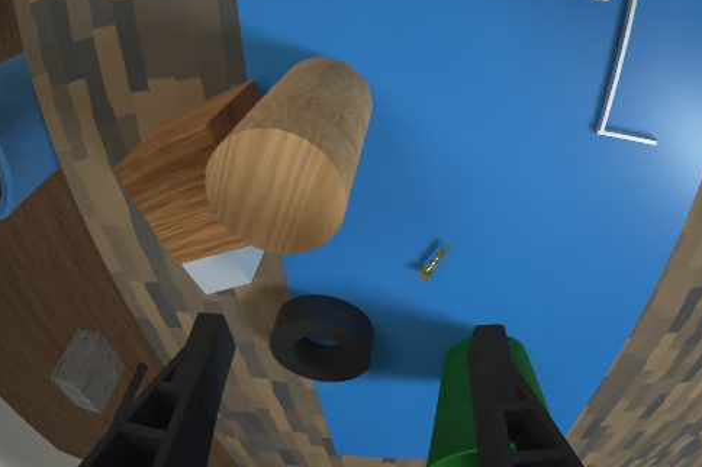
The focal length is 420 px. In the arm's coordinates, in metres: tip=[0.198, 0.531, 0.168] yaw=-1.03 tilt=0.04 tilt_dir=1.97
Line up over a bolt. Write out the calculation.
Bolt: pixel (431, 264)
Where the gripper would land: (374, 178)
Offset right in the image: about 0.028 m
Offset up in the image: about -0.044 m
Image right, in the arm's axes = (cos(yaw), sin(yaw)) = (cos(-1.03), sin(-1.03)) = (0.515, -0.857)
Image up, in the arm's axes = (-sin(yaw), cos(yaw)) = (0.857, 0.515)
Move = offset right * image right + offset up * image up = 0.028 * (0.515, -0.857) + (-0.044) * (0.857, 0.515) = (-0.023, -0.047) m
Goal = tip + move = (0.198, 0.531) + (-0.023, -0.047) = (0.175, 0.484) m
Length of the move = sqrt((-0.023)^2 + (-0.047)^2) = 0.052 m
Lined up before moving (within 0.02 m)? 0.052 >= 0.02, so no
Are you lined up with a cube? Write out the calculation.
Cube: pixel (180, 174)
Where the gripper would land: (374, 178)
Offset right in the image: about -0.062 m
Offset up in the image: about 0.025 m
Image right, in the arm's axes = (cos(yaw), sin(yaw)) = (cos(-1.03), sin(-1.03)) = (0.515, -0.857)
Image up, in the arm's axes = (-sin(yaw), cos(yaw)) = (0.857, 0.515)
Move = offset right * image right + offset up * image up = -0.062 * (0.515, -0.857) + 0.025 * (0.857, 0.515) = (-0.011, 0.066) m
Goal = tip + move = (0.198, 0.531) + (-0.011, 0.066) = (0.187, 0.597) m
Length of the move = sqrt((-0.011)^2 + 0.066^2) = 0.067 m
Lined up (within 0.02 m)? 0.067 >= 0.02, so no
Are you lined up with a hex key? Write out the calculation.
Hex key: pixel (621, 55)
Where the gripper would land: (374, 178)
Offset right in the image: about 0.094 m
Offset up in the image: about 0.065 m
Image right, in the arm's axes = (cos(yaw), sin(yaw)) = (cos(-1.03), sin(-1.03)) = (0.515, -0.857)
Image up, in the arm's axes = (-sin(yaw), cos(yaw)) = (0.857, 0.515)
Move = offset right * image right + offset up * image up = 0.094 * (0.515, -0.857) + 0.065 * (0.857, 0.515) = (0.104, -0.047) m
Goal = tip + move = (0.198, 0.531) + (0.104, -0.047) = (0.302, 0.484) m
Length of the move = sqrt(0.104^2 + (-0.047)^2) = 0.114 m
Lined up (within 0.02 m)? 0.114 >= 0.02, so no
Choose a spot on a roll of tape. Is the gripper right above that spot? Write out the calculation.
Roll of tape: pixel (327, 324)
Where the gripper would land: (374, 178)
Offset right in the image: about -0.023 m
Offset up in the image: about -0.077 m
Image right, in the arm's axes = (cos(yaw), sin(yaw)) = (cos(-1.03), sin(-1.03)) = (0.515, -0.857)
Image up, in the arm's axes = (-sin(yaw), cos(yaw)) = (0.857, 0.515)
Move = offset right * image right + offset up * image up = -0.023 * (0.515, -0.857) + (-0.077) * (0.857, 0.515) = (-0.078, -0.020) m
Goal = tip + move = (0.198, 0.531) + (-0.078, -0.020) = (0.120, 0.511) m
Length of the move = sqrt((-0.078)^2 + (-0.020)^2) = 0.081 m
Lined up (within 0.02 m)? 0.081 >= 0.02, so no
